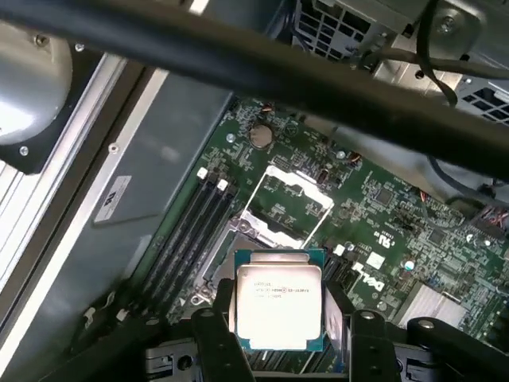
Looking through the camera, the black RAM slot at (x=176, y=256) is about 28.9 centimetres away.
